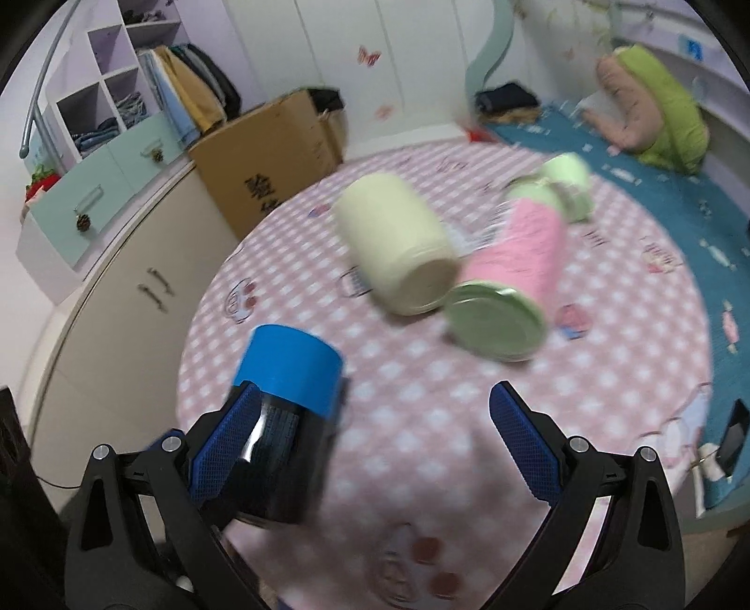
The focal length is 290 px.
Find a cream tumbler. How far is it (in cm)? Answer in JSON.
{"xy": [397, 240], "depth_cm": 18.4}
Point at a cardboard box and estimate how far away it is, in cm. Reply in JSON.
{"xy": [266, 155], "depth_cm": 87.7}
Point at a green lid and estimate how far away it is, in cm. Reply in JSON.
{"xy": [493, 320], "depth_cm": 15.3}
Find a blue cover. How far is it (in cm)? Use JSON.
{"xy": [295, 367], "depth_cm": 14.8}
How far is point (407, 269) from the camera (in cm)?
17.6
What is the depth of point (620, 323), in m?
0.162
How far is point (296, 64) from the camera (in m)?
1.119
